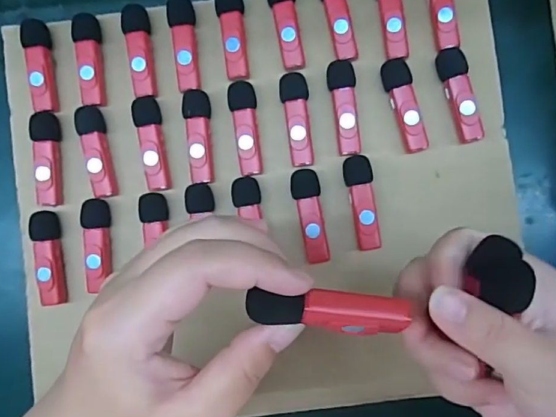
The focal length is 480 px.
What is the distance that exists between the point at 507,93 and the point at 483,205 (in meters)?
0.083

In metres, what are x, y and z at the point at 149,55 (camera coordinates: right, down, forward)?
(-0.091, -0.108, 0.337)

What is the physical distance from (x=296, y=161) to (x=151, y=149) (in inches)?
3.96

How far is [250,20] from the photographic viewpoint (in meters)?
0.339

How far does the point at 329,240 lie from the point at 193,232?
0.560ft

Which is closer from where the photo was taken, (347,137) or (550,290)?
(550,290)

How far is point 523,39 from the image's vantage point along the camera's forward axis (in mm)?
345

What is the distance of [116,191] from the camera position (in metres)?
0.341

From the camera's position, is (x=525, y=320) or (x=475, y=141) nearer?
(x=525, y=320)

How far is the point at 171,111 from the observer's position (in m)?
0.348

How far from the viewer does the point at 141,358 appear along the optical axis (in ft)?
0.535

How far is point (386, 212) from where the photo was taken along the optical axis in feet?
1.110

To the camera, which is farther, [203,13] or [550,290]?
[203,13]

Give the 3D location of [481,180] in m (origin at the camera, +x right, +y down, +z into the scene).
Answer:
(0.143, -0.020, 0.334)

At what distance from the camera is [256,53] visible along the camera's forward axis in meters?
0.341

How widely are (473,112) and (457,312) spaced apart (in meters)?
0.180

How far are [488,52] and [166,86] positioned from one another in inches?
9.14

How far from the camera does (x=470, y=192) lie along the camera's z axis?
1.099ft

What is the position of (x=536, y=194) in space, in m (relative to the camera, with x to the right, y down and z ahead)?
(0.182, -0.010, 0.336)

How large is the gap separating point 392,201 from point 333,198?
0.042 m

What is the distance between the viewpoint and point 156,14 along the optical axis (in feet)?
1.125
